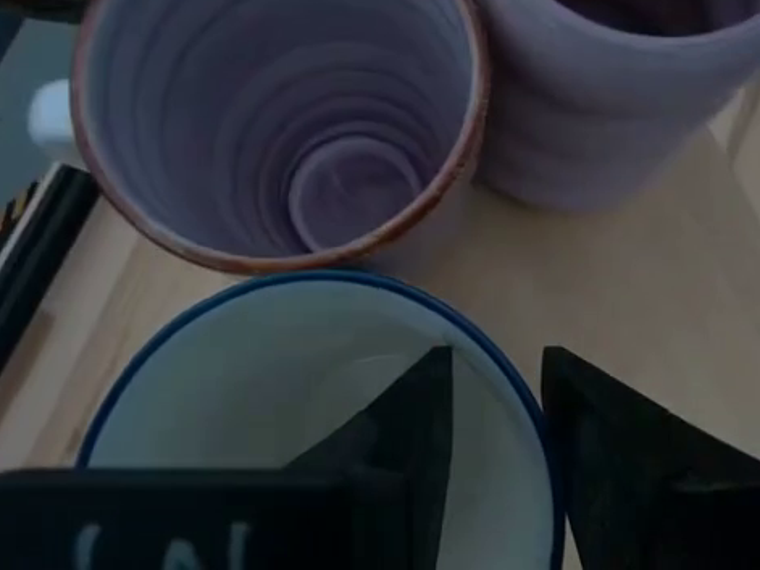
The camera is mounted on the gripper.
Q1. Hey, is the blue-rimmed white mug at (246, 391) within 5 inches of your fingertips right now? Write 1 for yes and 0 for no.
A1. 1

